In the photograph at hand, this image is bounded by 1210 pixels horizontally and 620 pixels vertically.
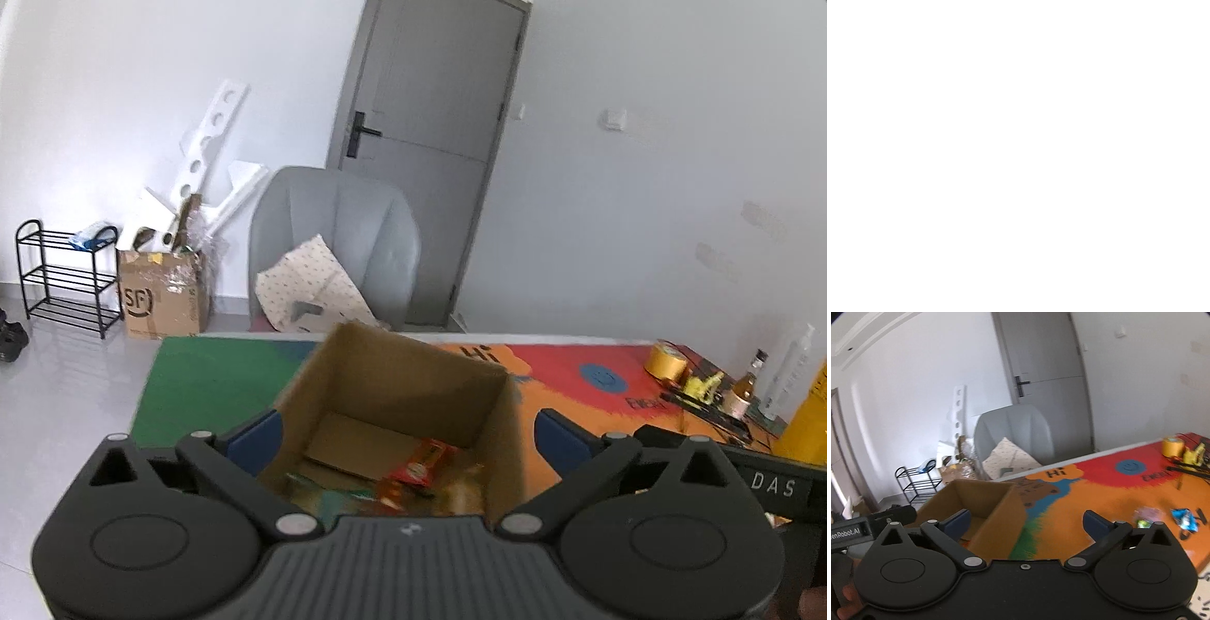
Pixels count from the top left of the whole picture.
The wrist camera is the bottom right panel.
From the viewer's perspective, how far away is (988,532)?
216 millimetres

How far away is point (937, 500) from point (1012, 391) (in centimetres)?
167.6

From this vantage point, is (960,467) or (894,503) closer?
(960,467)

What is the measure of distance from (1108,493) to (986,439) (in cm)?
83.7

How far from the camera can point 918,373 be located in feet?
4.98

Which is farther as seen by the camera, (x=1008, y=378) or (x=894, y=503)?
(x=894, y=503)

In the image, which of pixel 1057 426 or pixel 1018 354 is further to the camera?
pixel 1057 426

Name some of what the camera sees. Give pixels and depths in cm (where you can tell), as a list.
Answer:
- pinkish-green packet (1145, 517): 24.0 cm
- blue packet (1185, 519)

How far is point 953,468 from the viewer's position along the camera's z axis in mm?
1692

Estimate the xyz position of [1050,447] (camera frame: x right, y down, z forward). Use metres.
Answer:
(0.144, -0.120, 1.022)

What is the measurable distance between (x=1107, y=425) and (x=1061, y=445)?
0.62 meters

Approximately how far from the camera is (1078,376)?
67.64 inches

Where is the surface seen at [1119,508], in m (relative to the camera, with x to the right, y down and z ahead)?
(0.191, 0.081, 0.319)

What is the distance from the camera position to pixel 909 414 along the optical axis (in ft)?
5.54

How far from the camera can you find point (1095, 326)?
1111 mm

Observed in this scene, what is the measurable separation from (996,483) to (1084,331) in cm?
183.6

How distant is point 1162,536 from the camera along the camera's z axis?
0.07 metres

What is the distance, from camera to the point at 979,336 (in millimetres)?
1454
